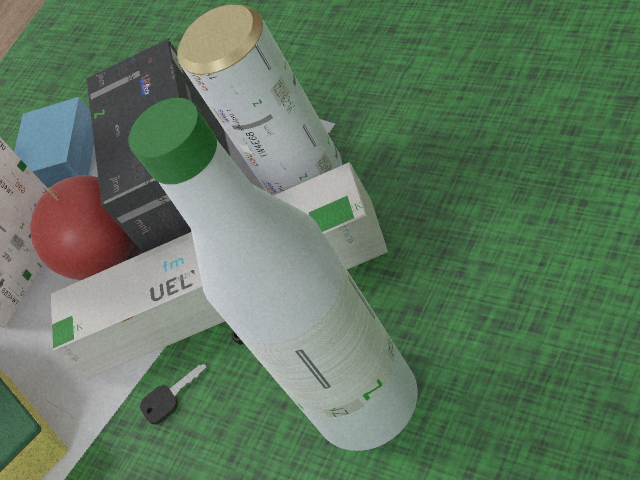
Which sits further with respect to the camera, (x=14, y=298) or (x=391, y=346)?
(x=14, y=298)

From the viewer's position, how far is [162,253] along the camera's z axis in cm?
65.0

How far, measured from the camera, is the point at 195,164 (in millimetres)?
411

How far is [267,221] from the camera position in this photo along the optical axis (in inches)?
17.64

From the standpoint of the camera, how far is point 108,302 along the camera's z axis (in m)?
0.643

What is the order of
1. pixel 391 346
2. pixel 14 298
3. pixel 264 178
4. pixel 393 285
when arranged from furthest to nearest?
pixel 14 298 > pixel 264 178 > pixel 393 285 > pixel 391 346

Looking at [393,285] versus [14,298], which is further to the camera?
[14,298]

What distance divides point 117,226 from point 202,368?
113mm

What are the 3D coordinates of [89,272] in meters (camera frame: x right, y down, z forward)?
(-0.148, 0.021, 0.684)

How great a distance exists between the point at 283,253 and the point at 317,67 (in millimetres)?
330

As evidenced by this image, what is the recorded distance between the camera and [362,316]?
50.7 centimetres

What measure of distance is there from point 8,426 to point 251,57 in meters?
0.256

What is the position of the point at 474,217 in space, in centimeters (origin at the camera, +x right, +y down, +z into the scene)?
(9.1, -1.3, 62.6)

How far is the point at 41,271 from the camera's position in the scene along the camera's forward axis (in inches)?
29.19

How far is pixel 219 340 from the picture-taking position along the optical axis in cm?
64.6

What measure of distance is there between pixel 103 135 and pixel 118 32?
231 mm

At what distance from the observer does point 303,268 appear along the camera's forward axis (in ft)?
1.509

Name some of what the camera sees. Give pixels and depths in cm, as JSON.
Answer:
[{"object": "can", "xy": [256, 97], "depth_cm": 60.3}, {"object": "key", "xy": [167, 398], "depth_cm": 63.1}]
